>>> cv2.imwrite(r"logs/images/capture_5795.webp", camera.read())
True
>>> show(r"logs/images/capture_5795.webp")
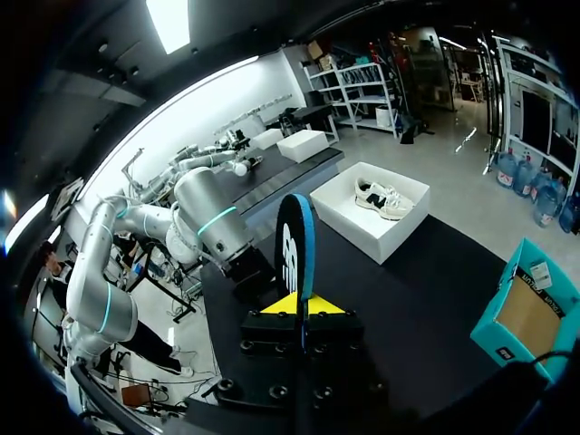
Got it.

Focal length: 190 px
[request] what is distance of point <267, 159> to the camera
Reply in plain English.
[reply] Maybe 1.78 metres.
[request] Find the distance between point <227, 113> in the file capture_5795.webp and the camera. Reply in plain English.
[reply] Depth: 3.58 metres.
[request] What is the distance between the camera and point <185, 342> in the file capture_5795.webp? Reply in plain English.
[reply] Roughly 1.43 metres.
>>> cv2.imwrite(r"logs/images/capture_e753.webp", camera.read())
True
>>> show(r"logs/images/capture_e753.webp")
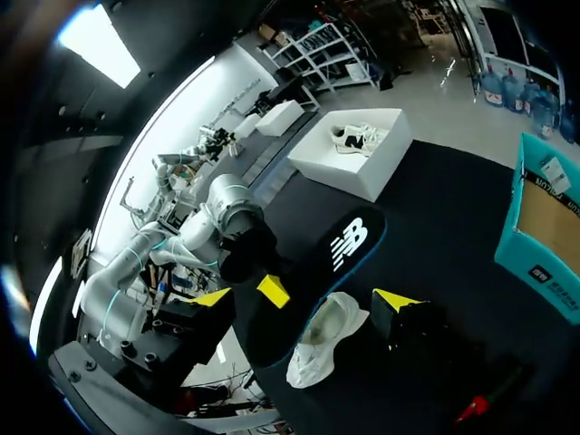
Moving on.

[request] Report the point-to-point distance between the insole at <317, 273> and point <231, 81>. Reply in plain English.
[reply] roughly 4.81 metres
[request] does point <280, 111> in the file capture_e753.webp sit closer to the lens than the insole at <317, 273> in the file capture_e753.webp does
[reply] no
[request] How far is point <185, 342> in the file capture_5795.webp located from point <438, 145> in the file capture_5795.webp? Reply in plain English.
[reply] ~4.32 metres
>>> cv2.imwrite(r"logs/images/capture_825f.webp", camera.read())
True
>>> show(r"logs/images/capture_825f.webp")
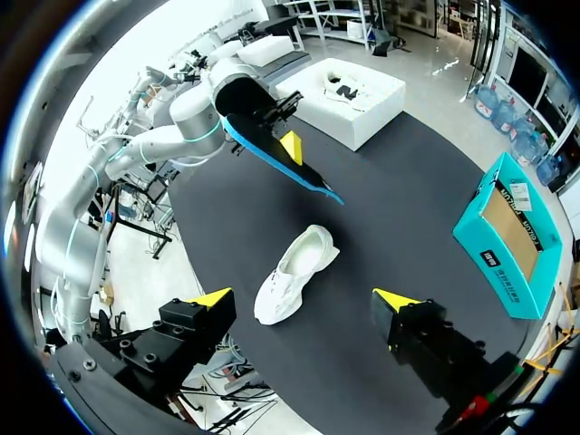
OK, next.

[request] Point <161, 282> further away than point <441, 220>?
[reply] yes
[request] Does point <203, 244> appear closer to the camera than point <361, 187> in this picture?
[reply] no
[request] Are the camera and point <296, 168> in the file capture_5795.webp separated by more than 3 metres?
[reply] no
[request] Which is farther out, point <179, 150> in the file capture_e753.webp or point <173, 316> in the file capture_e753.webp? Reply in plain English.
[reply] Looks like point <179, 150> in the file capture_e753.webp.
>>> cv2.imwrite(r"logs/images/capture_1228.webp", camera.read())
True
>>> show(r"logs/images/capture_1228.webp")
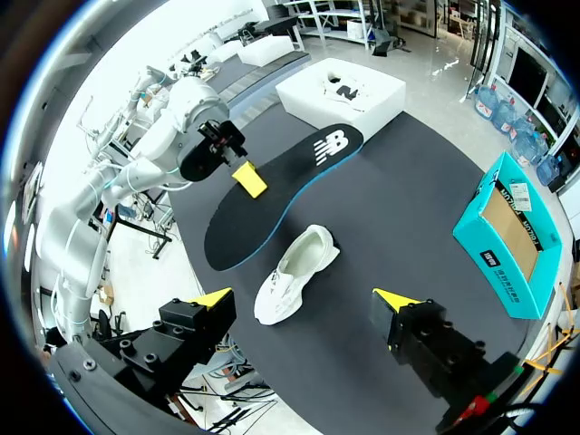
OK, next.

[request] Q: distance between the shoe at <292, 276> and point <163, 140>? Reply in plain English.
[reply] Around 0.37 metres, point to point.
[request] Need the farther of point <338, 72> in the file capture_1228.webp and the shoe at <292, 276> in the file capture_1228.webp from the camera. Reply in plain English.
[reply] Farther: point <338, 72> in the file capture_1228.webp
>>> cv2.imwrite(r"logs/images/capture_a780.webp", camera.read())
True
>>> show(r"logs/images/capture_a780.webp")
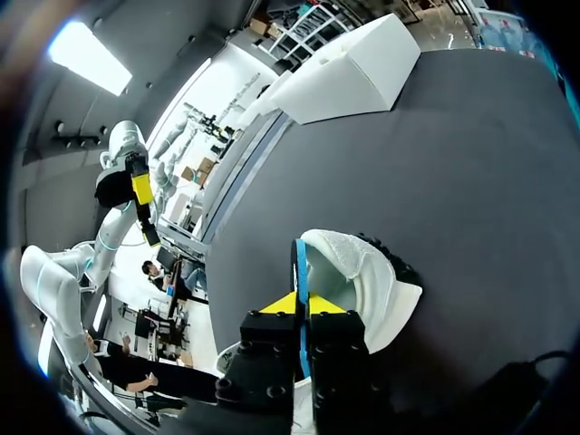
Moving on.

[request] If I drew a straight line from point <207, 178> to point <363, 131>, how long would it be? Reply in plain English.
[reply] roughly 4.26 metres
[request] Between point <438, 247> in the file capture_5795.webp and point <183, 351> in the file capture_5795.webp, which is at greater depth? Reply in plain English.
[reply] Point <183, 351> in the file capture_5795.webp is deeper.
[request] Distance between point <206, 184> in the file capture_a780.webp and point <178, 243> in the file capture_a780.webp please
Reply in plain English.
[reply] Straight line: 2.44 metres.
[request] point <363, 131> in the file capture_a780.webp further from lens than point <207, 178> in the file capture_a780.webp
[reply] no
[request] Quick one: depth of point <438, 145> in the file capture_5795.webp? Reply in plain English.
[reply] 2.32 metres from the camera.
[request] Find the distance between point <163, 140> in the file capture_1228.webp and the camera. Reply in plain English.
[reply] 0.26 metres or so.
